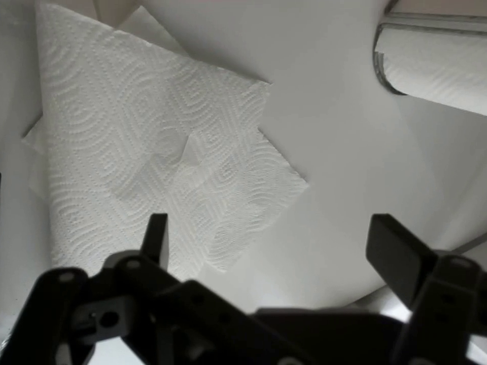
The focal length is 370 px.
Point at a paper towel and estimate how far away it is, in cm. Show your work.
Pixel: (157, 126)
Opposite edges: (44, 144), (263, 135)
Apparent size = √((263 − 44)² + (144 − 135)²) = 219 px
Real size ≈ 21.5 cm
Distance = focal length × real size / apparent size = 370 × 21.5 / 219 = 36.3 cm
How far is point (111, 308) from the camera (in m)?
0.113
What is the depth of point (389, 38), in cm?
37.4
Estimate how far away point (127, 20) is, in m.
0.303
